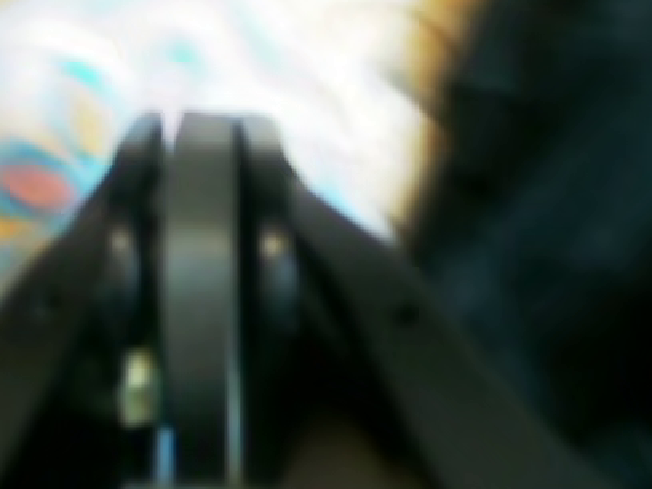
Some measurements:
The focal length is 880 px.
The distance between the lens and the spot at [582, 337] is 0.180 meters.
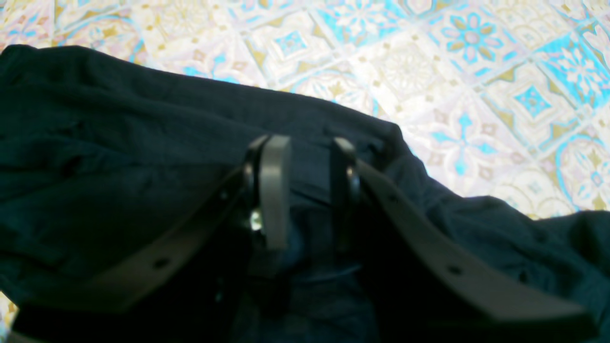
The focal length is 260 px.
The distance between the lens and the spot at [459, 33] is 0.283 meters.
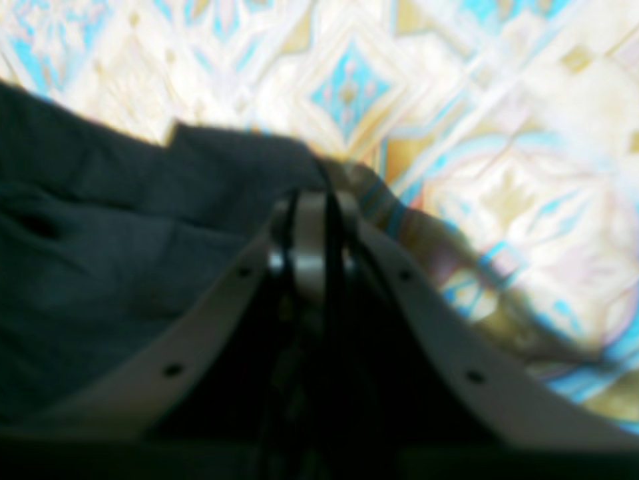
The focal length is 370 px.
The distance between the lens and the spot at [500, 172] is 0.126 meters.
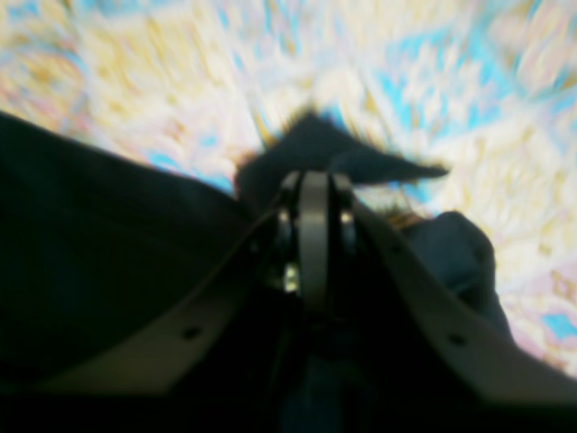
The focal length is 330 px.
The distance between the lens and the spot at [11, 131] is 0.216 meters.
